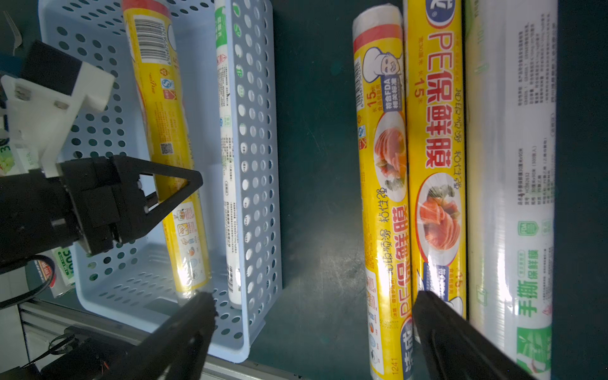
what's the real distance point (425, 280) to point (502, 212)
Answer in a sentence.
The segment joining point (425, 280) and point (502, 212) has a length of 72 millimeters.
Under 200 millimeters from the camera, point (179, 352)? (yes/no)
Yes.
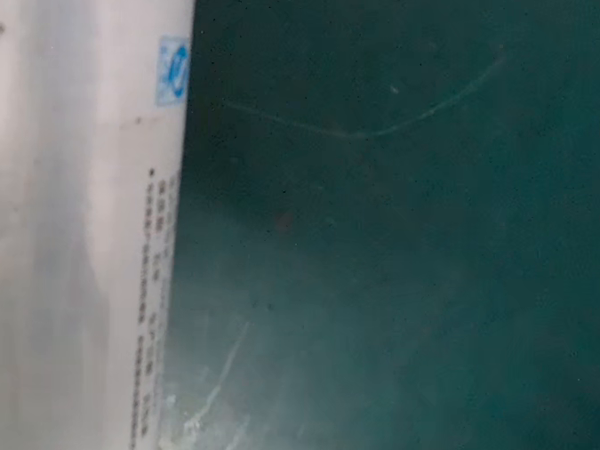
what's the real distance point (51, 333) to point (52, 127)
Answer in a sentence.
The segment joining point (51, 333) and point (52, 127) has a length of 26 millimeters.
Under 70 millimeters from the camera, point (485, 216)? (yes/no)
No.
